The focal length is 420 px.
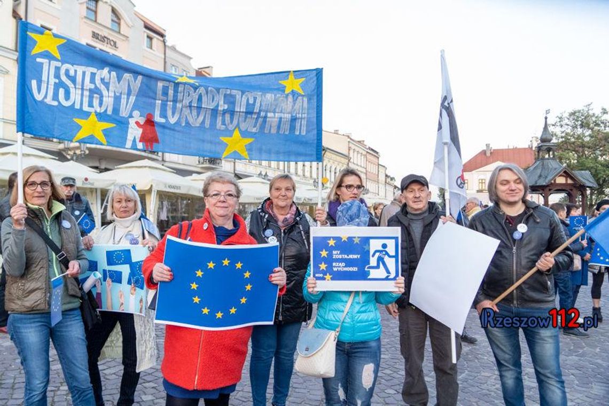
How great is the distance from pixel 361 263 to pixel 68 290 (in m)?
2.07

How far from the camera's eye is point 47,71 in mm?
3260

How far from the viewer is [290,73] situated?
422 cm

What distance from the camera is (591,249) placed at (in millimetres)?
6812

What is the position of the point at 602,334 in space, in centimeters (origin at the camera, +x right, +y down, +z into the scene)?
(446, 196, 629)

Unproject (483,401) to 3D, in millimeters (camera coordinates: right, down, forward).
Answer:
(1657, 1841, 3902)

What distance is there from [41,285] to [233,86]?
2430 millimetres

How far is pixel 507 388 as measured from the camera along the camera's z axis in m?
3.13

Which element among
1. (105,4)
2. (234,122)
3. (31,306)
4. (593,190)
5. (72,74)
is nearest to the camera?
(31,306)

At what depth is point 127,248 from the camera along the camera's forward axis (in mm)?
3512

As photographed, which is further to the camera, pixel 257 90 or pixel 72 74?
pixel 257 90

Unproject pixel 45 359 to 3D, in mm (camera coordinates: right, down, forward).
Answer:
(-1743, 1053, 2834)

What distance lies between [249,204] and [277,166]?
16.3 metres

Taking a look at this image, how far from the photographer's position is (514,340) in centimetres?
312

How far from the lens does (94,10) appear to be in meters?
23.0

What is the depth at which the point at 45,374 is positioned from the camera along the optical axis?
2809 mm

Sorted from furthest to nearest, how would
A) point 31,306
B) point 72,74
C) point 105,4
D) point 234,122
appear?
point 105,4, point 234,122, point 72,74, point 31,306

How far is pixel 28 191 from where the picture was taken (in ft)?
9.61

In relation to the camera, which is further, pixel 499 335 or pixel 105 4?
pixel 105 4

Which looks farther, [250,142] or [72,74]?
[250,142]

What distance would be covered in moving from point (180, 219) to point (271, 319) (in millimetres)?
18936

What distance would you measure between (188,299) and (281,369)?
1396 millimetres

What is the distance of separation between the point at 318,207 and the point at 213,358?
1.70 m
